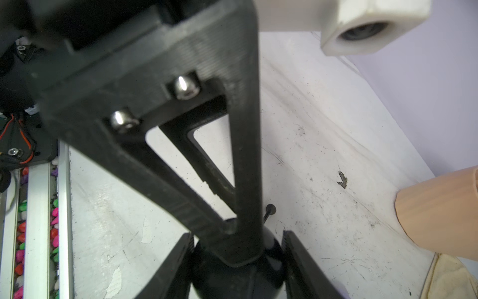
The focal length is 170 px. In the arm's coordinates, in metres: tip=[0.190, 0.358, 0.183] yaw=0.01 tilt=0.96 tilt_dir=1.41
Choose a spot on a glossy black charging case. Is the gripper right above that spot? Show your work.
Glossy black charging case: at (214, 277)
Going straight down, the gripper lands at: (234, 240)
Error right in the image ≈ -0.011 m
Error up in the image ≈ -0.014 m
Image right, in the arm's axes = (cos(yaw), sin(yaw)) = (cos(0.01), sin(0.01)) = (1.000, 0.010)
Image up, in the arm's axes = (-sin(yaw), cos(yaw)) = (-0.010, 1.000)
Move = error right × image right + error up × image up = -0.011 × (1.000, 0.010) + (-0.014) × (-0.010, 1.000) = (-0.011, -0.014) m
Target = tip + move = (0.190, 0.358) + (-0.011, -0.014) = (0.179, 0.344) m
Distance to move = √((-0.011)² + (-0.014)²) = 0.018 m
Lined up (within 0.02 m)? 0.018 < 0.02, so yes
